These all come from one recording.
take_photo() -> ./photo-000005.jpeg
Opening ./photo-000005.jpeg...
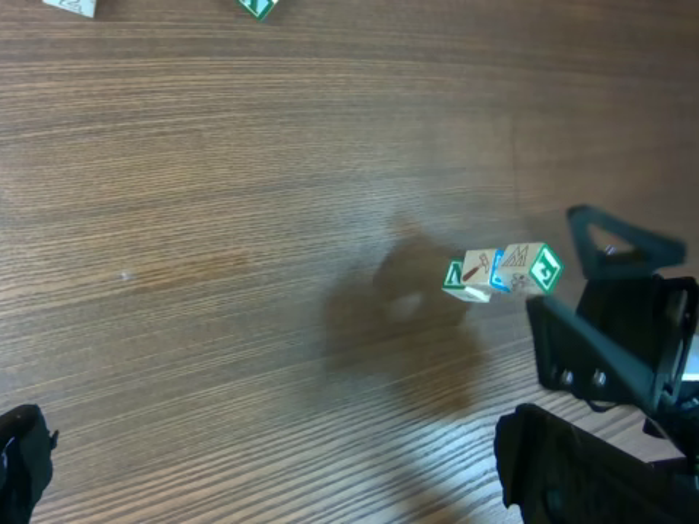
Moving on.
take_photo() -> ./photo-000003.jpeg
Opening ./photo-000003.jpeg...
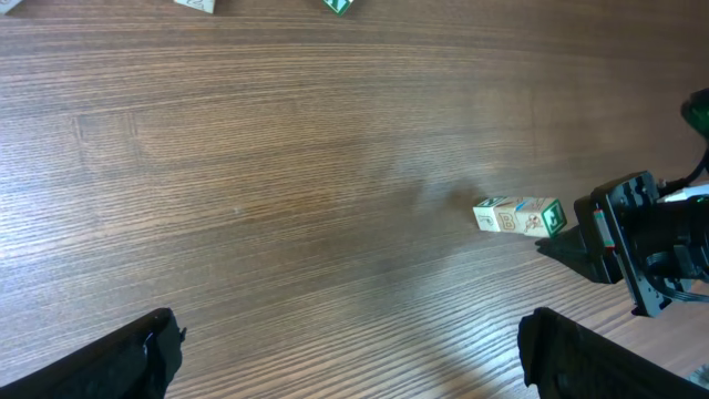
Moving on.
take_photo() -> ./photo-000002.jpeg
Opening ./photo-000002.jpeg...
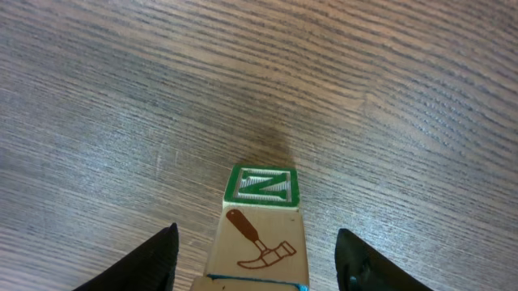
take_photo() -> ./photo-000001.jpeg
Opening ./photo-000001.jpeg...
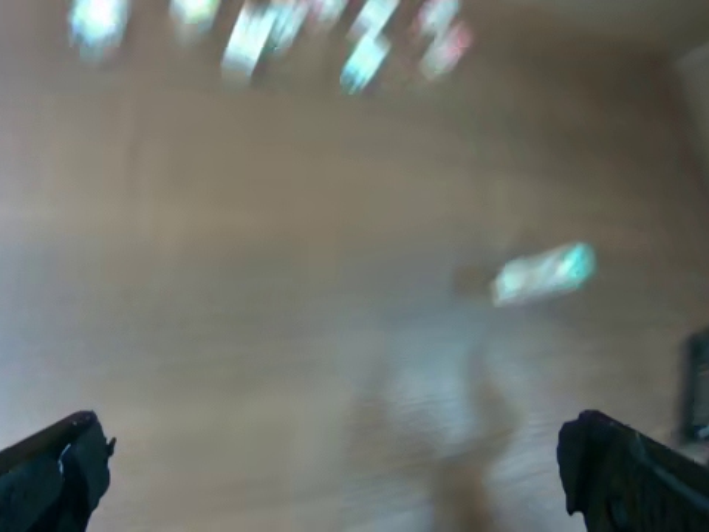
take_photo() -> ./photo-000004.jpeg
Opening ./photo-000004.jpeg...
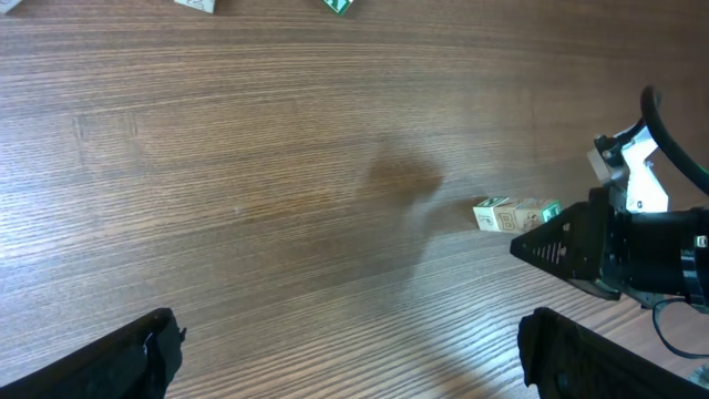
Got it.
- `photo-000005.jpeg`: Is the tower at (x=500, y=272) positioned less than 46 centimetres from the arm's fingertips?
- yep
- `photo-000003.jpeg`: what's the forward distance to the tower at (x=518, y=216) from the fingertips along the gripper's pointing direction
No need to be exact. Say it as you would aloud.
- twenty-five centimetres
